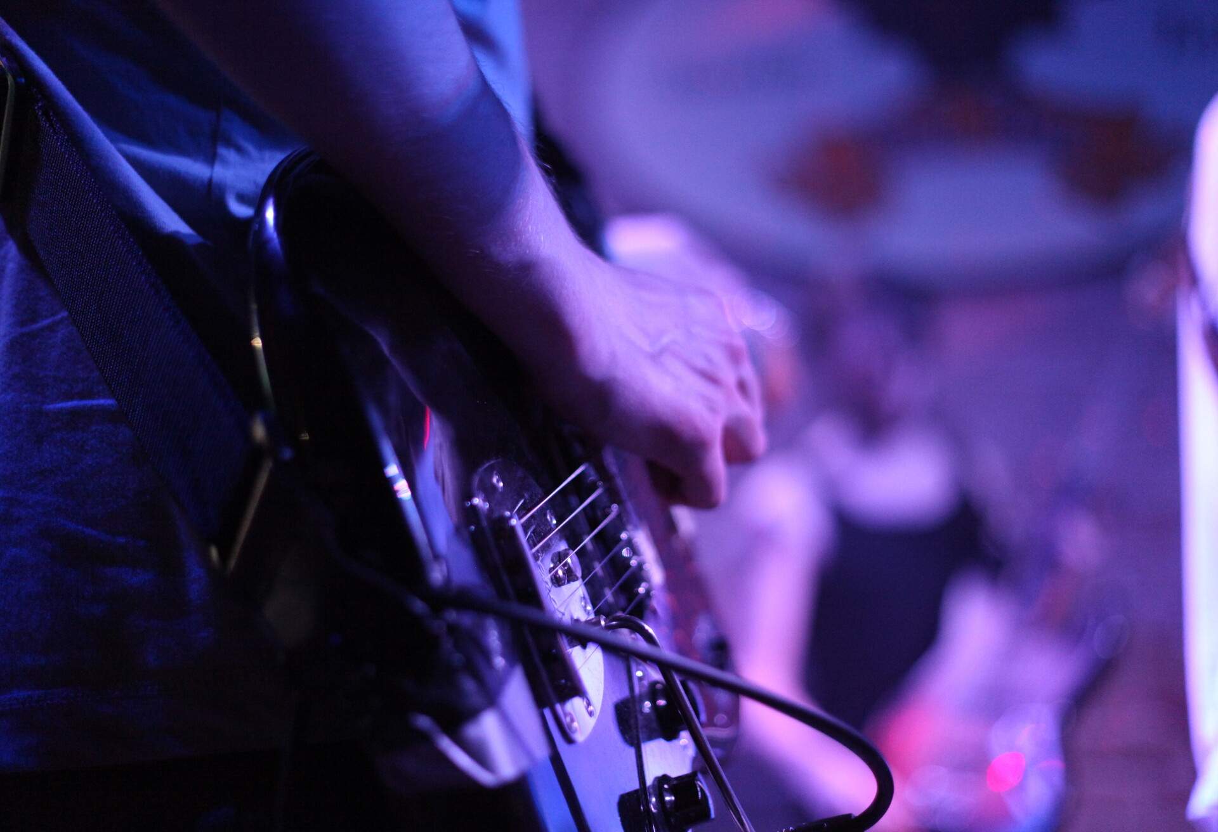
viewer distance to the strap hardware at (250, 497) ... 37.7 centimetres.
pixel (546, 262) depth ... 41.6 centimetres.
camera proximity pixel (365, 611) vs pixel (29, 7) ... Pixel (365, 611).
